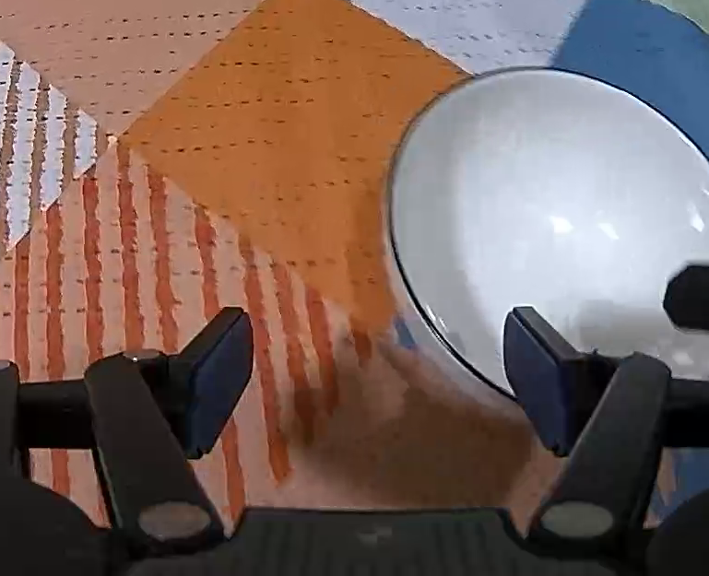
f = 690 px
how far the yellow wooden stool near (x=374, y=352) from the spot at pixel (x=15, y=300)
I can't find the yellow wooden stool in this picture.
Can you see the bowl?
Yes
